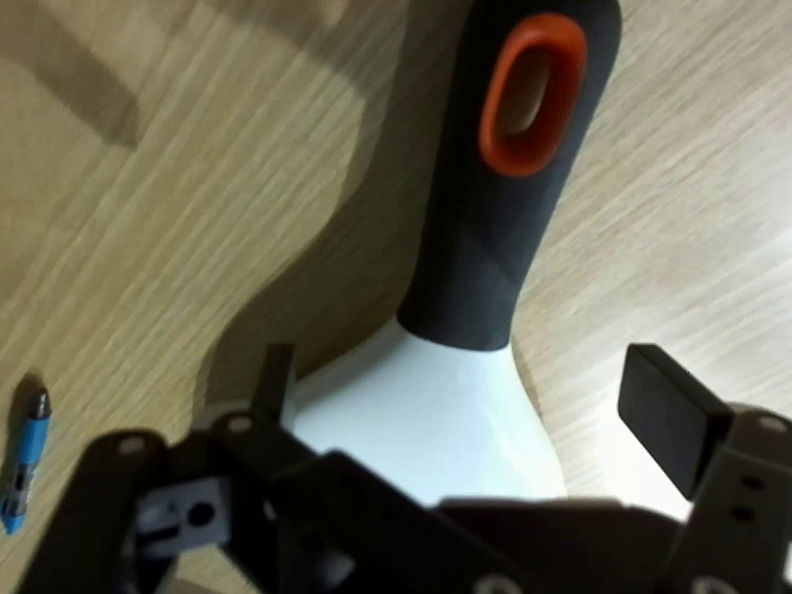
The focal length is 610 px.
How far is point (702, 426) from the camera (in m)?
0.125
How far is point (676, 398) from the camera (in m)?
0.132
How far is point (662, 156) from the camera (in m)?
0.178
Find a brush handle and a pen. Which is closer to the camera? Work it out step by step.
Brush handle: pixel (492, 199), depth ~ 16.1 cm
Pen: pixel (35, 430), depth ~ 28.4 cm
Comparison: 16.1 < 28.4
Answer: brush handle
